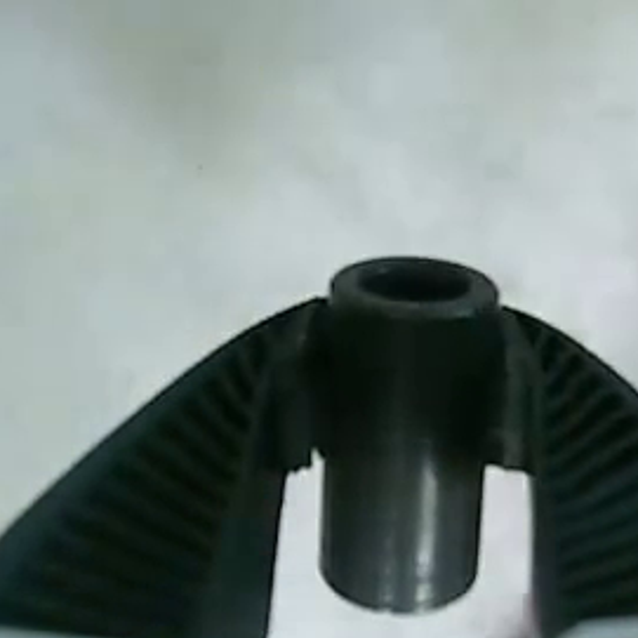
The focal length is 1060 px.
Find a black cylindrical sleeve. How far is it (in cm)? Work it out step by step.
Location: (410, 439)
Opposite edges: (394, 611), (416, 259)
Span in pixels = sqrt((416 - 394)^2 + (611 - 259)^2) = 353 px
Physical span: about 4.1 cm
Depth = focal length * physical span / span in pixels = 1060 * 4.1 / 353 = 12.3 cm
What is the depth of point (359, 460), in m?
0.12
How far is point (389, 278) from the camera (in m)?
0.12
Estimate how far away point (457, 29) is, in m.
0.15
